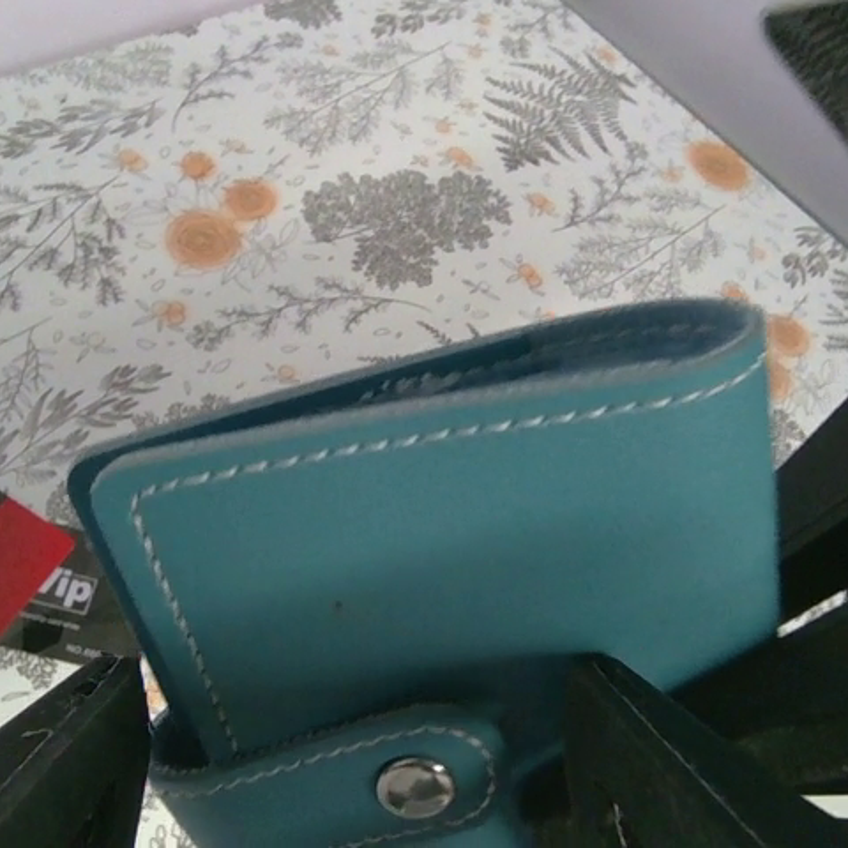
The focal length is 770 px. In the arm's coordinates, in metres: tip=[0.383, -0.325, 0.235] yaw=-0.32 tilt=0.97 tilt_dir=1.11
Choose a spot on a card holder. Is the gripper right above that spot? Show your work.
Card holder: at (470, 513)
Going straight down, the gripper lands at: (360, 698)
Offset right in the image ≈ 0.007 m
Offset up in the image ≈ 0.015 m
Image right, in the arm's axes = (cos(yaw), sin(yaw)) = (cos(-0.32), sin(-0.32)) = (0.949, -0.315)
Image up, in the arm's axes = (-sin(yaw), cos(yaw)) = (0.315, 0.949)
Move = offset right × image right + offset up × image up = 0.007 × (0.949, -0.315) + 0.015 × (0.315, 0.949) = (0.011, 0.012) m
New position = tip + move = (0.383, -0.325) + (0.011, 0.012) = (0.394, -0.313) m
Distance to move = √(0.011² + 0.012²) = 0.016 m
Lined up (within 0.02 m)? 0.016 < 0.02, so yes
